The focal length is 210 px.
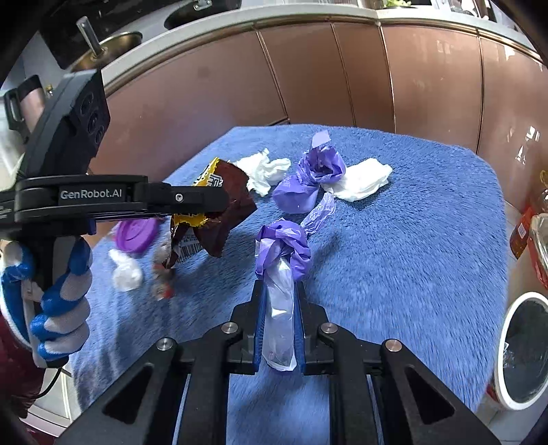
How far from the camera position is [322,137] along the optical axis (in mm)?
179

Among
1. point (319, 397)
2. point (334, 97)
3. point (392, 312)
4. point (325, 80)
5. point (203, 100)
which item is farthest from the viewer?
point (334, 97)

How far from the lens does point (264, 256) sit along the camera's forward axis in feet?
0.363

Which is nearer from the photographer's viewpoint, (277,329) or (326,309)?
(277,329)

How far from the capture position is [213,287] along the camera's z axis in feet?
0.588

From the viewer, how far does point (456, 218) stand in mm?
142

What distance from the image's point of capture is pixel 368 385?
0.046 metres

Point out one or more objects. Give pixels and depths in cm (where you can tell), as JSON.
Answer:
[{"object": "crumpled purple-and-clear plastic wrapper", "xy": [281, 260]}, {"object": "crumpled purple wrapper", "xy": [308, 181], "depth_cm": 19.7}, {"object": "blue fuzzy cloth", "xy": [411, 246], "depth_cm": 14.5}]

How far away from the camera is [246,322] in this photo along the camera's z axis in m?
0.080

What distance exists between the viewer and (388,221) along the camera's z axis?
0.551 feet

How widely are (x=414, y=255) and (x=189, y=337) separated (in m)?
0.194

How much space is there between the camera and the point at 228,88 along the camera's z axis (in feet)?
1.444

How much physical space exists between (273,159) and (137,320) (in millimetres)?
280

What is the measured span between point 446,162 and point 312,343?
0.872ft

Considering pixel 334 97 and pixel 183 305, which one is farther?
pixel 334 97

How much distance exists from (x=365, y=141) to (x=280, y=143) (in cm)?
14.1

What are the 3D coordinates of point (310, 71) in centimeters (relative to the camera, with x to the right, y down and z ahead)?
(9.9, -50.5, 51.1)

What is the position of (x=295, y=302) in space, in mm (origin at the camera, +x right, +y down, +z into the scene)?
(8, 34, 100)
